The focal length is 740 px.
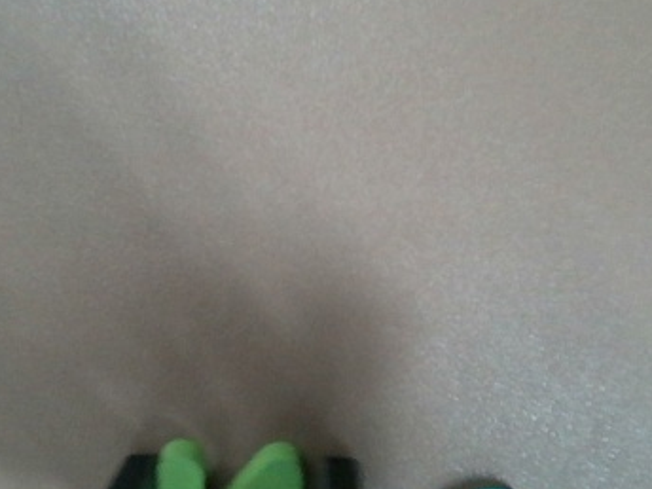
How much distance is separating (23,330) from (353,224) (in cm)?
7.1

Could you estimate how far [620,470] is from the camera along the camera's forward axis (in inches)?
6.26

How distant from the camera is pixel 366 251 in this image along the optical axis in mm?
149

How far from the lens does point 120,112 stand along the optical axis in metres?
0.142

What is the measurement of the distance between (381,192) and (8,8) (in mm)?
81

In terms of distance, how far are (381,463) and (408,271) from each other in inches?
1.62

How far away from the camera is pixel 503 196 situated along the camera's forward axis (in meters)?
0.149

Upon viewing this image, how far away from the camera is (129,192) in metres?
0.144

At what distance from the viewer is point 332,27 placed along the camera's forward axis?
14.2 centimetres

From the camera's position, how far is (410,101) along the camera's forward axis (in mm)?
145

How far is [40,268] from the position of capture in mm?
146

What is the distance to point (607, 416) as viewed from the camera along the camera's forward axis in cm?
15.7

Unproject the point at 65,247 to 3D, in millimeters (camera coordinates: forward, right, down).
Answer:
(145, -53, 1)

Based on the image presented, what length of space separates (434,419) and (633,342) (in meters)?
0.044

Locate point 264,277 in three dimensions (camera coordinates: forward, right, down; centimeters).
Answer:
(14.9, -1.3, 0.7)

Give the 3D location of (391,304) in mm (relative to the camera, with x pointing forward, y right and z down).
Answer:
(151, 13, 12)

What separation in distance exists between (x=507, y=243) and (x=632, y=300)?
2.9 cm

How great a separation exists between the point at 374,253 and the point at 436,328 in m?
0.020
